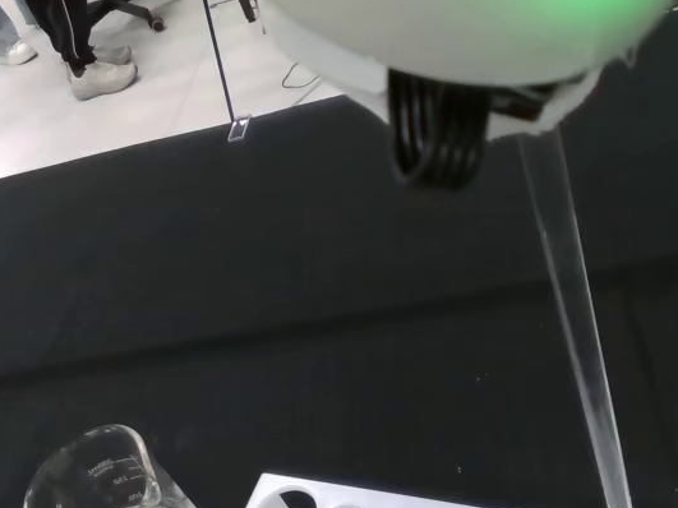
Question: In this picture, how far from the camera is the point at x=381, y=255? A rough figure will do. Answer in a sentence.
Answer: The camera is separated from the point at x=381, y=255 by 0.62 m.

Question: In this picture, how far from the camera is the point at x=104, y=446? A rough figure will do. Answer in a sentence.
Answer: The camera is separated from the point at x=104, y=446 by 0.44 m.

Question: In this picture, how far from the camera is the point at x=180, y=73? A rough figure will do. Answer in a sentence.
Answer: The camera is separated from the point at x=180, y=73 by 2.98 m.

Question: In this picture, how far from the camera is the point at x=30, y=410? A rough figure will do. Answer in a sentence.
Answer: The camera is separated from the point at x=30, y=410 by 0.61 m.

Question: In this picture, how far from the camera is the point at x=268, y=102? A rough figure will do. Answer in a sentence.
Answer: The camera is separated from the point at x=268, y=102 by 2.57 m.

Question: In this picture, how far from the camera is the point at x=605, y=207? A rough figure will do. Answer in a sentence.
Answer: The camera is separated from the point at x=605, y=207 by 0.58 m.

